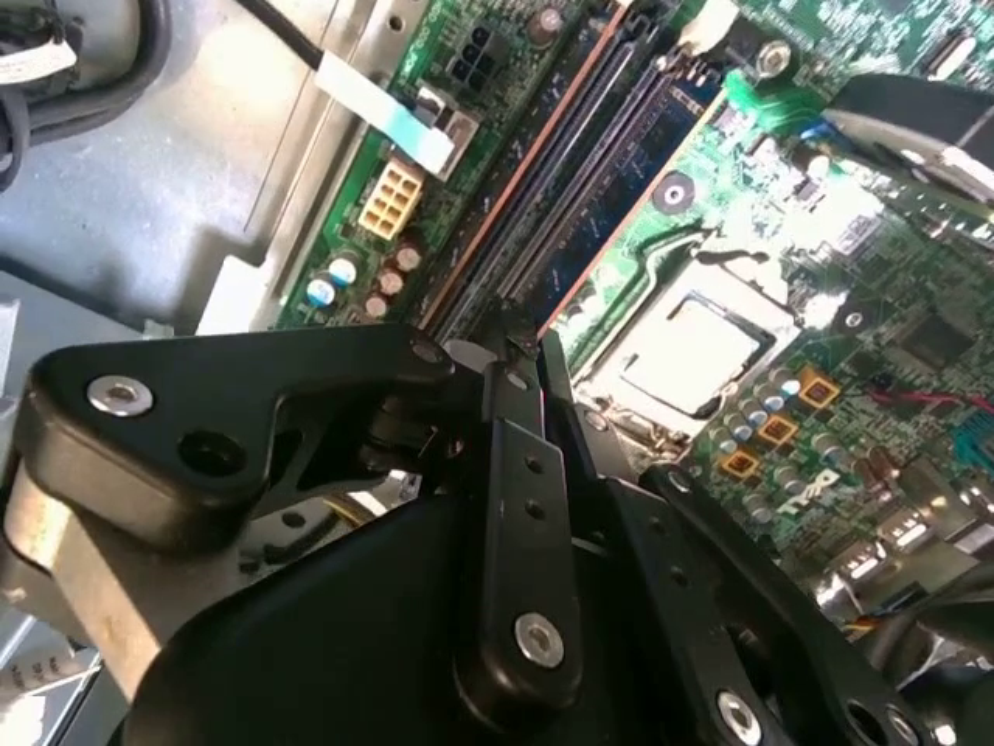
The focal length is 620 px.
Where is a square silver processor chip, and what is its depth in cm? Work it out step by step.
Position in the image: (699, 334)
Endpoints: (625, 409), (752, 286)
Size in the image = √((752 − 625)² + (409 − 286)²) = 177 px
Physical size ≈ 5.6 cm
Depth = focal length × physical size / size in the image = 620 × 5.6 / 177 = 19.6 cm
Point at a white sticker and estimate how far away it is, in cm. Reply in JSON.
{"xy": [36, 62], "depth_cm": 13.2}
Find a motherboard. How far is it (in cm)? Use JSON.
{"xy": [761, 291], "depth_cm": 18.6}
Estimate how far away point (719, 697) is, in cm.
6.4
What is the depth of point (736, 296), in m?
0.18
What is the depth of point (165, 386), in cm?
7.4
